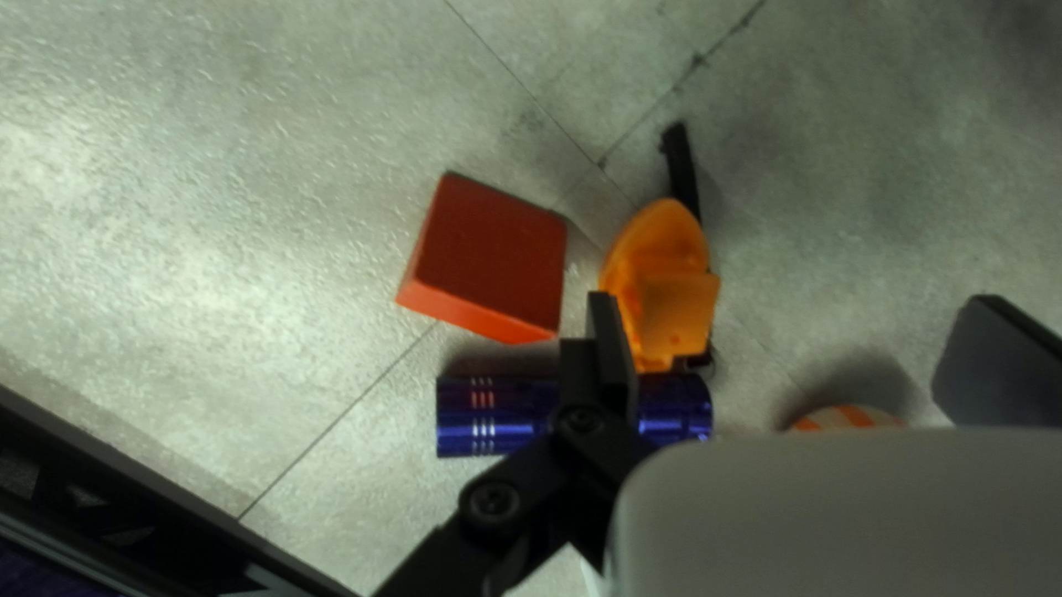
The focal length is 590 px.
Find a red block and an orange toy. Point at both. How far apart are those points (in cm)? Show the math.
Red block: pixel (482, 254), depth ≈ 15.5 cm
Orange toy: pixel (664, 294), depth ≈ 15.1 cm
Difference across the image ≈ 4.8 cm
Depth difference = 15.5 - 15.1 = 0.4 cm
Total distance = √(difference across the image² + depth difference²) = √(4.8² + 0.4²) = 4.8 cm
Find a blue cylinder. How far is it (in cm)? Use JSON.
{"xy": [493, 420], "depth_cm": 17.5}
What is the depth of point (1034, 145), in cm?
19.3
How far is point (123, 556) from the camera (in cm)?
18.2
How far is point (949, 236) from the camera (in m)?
0.20
